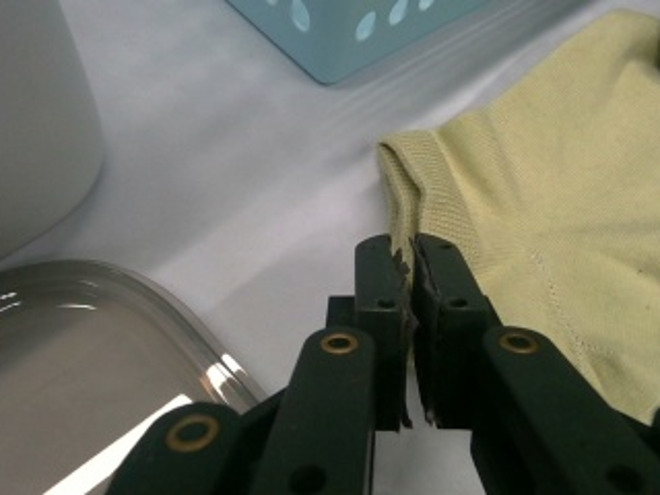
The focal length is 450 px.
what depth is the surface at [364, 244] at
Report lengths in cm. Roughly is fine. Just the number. 10
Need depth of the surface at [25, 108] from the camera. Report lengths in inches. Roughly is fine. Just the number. 3
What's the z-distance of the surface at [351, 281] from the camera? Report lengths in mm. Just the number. 123
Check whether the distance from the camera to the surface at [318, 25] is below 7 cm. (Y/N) N.
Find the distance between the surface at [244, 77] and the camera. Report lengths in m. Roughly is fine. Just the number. 0.15
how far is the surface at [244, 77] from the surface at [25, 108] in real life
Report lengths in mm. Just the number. 76
